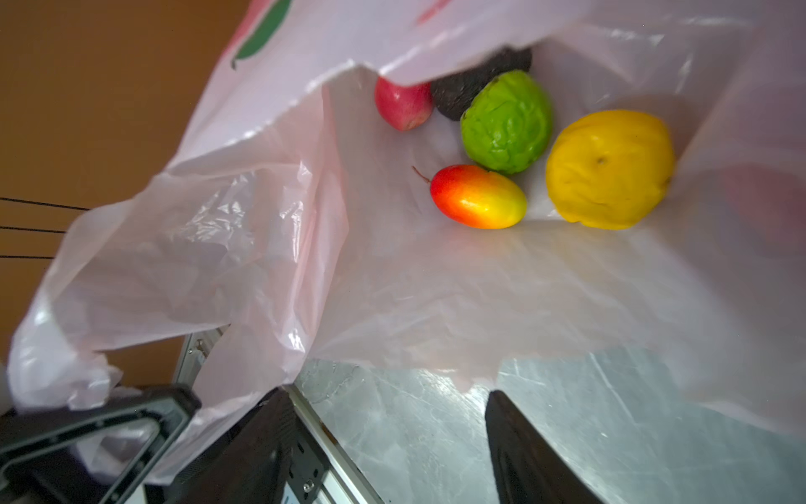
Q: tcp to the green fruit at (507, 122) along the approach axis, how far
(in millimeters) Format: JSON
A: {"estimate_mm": 163}
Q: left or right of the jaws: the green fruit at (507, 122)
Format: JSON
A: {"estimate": "right"}
